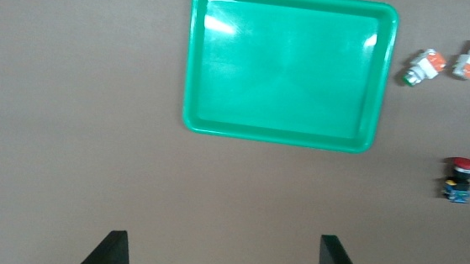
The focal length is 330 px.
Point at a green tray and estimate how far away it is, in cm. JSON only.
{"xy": [287, 67], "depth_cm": 57.1}
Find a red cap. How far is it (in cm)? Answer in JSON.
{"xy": [467, 164], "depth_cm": 57.5}
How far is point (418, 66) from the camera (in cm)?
53.7
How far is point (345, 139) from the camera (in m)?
0.593
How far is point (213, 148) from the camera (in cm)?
61.5
